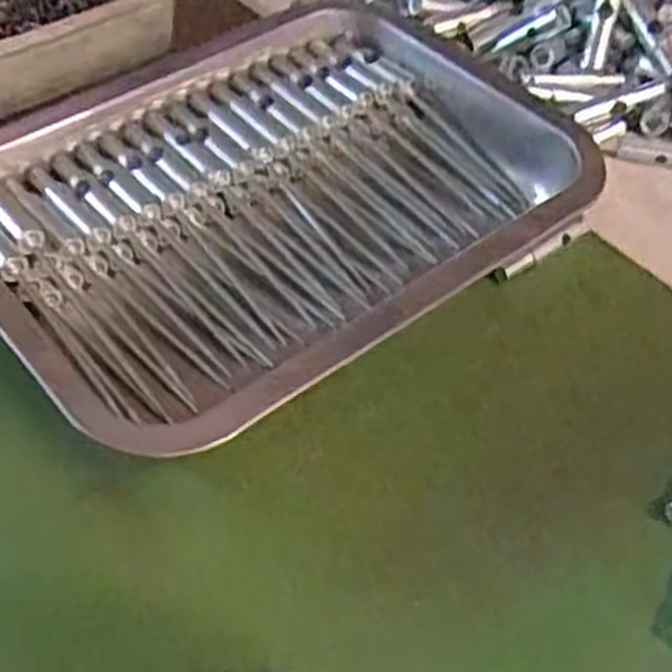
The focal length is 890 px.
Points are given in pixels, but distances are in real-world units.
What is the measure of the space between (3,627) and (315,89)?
0.926 ft

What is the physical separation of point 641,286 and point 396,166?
0.411 ft

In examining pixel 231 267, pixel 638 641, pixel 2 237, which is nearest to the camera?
pixel 638 641

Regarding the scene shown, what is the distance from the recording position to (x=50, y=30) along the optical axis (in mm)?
431

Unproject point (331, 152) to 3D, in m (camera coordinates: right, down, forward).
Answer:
(-0.003, -0.087, 0.435)

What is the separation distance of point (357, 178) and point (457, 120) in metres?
0.055

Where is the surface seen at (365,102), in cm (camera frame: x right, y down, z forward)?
(1.4, -11.2, 44.2)

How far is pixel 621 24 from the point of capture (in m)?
0.458

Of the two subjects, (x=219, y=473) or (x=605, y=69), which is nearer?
(x=219, y=473)

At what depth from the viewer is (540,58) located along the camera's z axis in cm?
46.1

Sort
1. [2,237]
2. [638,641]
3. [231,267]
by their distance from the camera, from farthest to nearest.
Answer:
[231,267], [2,237], [638,641]

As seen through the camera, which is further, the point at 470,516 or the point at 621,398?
the point at 621,398

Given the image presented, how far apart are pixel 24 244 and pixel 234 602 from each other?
0.537 ft

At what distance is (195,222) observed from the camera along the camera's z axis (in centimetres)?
39.5

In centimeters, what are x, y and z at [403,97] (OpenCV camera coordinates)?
(3.2, -11.5, 44.8)

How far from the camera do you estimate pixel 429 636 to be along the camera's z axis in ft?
0.970

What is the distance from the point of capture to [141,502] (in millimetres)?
311

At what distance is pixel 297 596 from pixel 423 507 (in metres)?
0.058

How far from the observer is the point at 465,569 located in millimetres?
314

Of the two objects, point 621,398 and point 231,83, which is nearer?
point 621,398

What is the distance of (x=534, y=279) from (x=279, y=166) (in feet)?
0.413

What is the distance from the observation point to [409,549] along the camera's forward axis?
314mm

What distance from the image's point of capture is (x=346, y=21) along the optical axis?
1.504 feet
